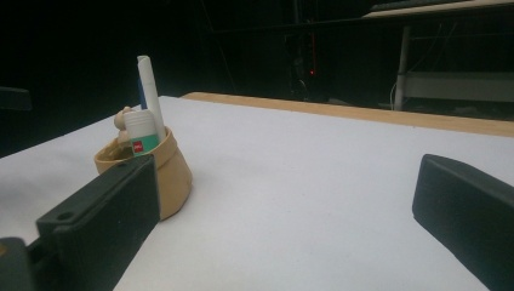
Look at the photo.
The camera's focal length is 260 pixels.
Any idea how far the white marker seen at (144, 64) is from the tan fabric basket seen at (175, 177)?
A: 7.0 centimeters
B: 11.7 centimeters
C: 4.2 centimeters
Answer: B: 11.7 centimeters
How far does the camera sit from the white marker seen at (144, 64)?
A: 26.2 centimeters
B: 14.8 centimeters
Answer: A: 26.2 centimeters
